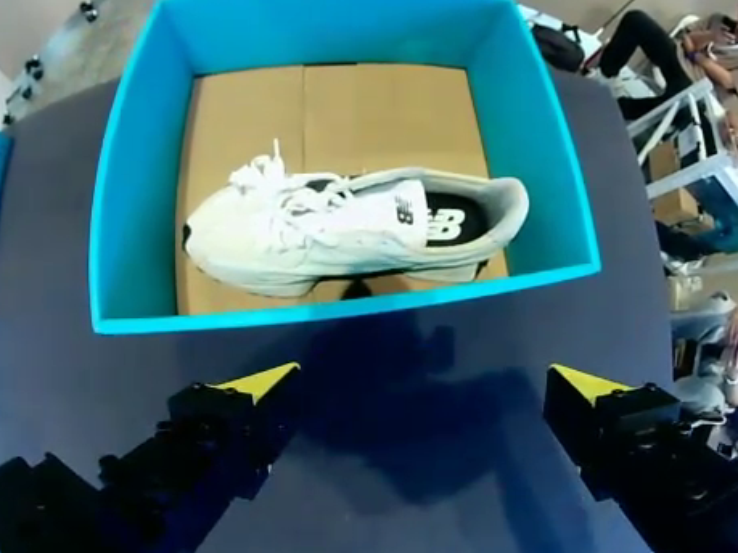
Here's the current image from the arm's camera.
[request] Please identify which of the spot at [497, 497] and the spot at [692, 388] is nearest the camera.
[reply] spot at [497, 497]
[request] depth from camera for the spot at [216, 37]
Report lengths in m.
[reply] 0.272
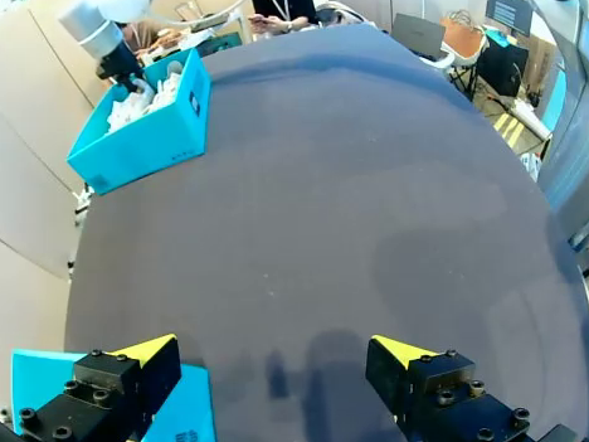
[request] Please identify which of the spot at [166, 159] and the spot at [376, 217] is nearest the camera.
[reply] spot at [376, 217]
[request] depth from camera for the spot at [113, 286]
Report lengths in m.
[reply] 0.385
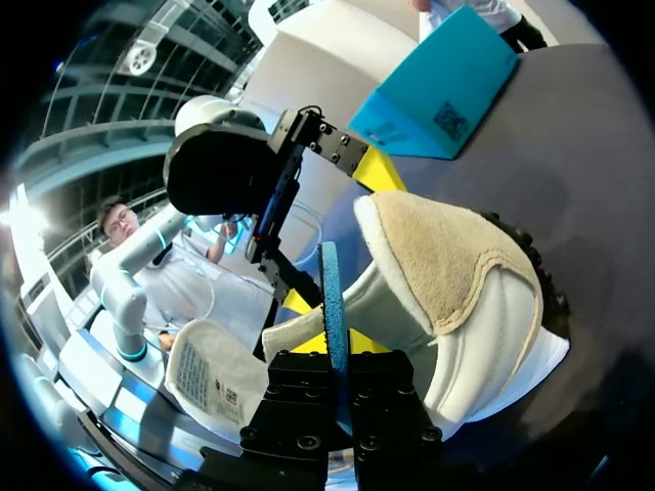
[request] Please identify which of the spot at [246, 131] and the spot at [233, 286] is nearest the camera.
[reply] spot at [246, 131]
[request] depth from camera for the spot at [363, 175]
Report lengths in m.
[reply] 0.104
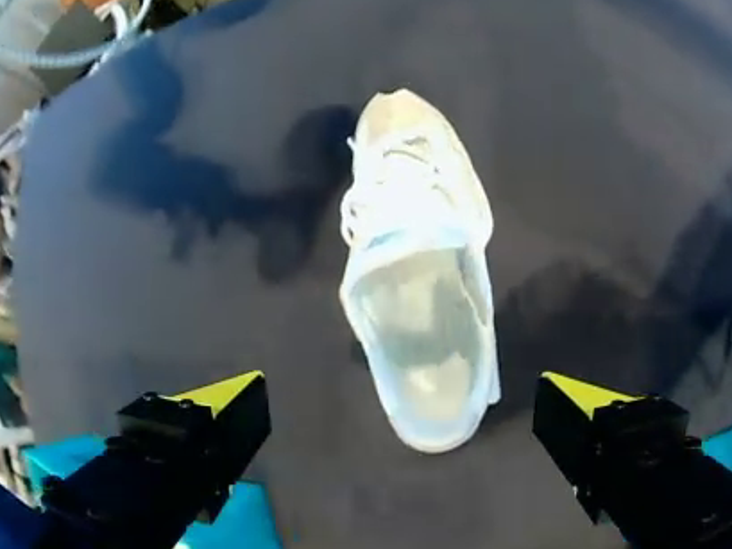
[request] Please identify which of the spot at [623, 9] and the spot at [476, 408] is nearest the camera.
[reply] spot at [476, 408]
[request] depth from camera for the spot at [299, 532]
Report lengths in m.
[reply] 0.357
